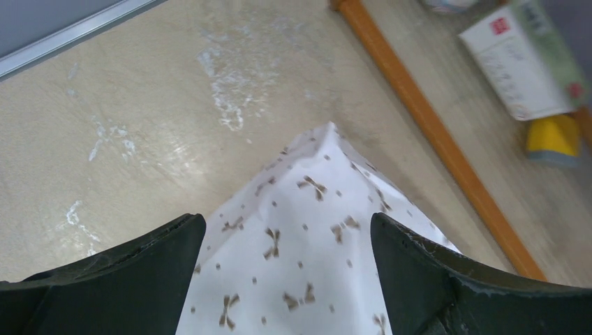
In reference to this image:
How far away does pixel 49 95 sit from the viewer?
22.6 centimetres

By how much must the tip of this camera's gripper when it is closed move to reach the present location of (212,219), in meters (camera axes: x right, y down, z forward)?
(-0.065, 0.017, 0.101)

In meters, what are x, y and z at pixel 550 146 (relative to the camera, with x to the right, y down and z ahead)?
(0.256, -0.024, 0.303)

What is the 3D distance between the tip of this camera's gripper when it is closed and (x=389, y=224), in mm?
51

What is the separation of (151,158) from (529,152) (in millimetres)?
375

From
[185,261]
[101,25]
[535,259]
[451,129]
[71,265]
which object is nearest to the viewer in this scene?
[71,265]

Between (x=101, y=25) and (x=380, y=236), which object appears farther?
(x=101, y=25)

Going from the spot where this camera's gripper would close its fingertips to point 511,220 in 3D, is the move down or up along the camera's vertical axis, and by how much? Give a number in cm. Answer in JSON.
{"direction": "down", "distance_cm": 3.1}

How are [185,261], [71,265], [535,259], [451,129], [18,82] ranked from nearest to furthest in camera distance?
[71,265] < [185,261] < [18,82] < [451,129] < [535,259]

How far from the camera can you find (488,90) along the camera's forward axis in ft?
1.075

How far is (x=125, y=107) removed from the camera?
239 mm

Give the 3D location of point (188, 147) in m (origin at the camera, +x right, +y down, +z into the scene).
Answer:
(-0.094, -0.019, 0.250)

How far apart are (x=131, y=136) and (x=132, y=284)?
0.186 m

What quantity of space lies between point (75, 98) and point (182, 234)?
18.6 cm

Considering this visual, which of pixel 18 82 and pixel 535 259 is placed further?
pixel 535 259

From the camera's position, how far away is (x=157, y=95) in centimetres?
24.6

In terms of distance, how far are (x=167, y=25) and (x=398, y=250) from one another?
0.254 metres

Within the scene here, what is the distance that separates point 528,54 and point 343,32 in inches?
6.46

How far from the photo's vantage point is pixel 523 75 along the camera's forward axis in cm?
27.6

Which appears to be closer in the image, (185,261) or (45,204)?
(185,261)

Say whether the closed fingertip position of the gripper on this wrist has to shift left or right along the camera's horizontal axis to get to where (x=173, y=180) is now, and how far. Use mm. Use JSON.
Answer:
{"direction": "left", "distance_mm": 97}

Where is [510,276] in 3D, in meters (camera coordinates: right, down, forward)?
(0.052, 0.026, 0.074)

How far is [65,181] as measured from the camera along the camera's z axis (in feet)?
0.743

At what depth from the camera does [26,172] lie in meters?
0.221

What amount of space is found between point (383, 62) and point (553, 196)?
266 millimetres

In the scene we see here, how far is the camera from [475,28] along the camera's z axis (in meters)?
0.284

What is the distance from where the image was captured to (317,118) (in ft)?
0.921
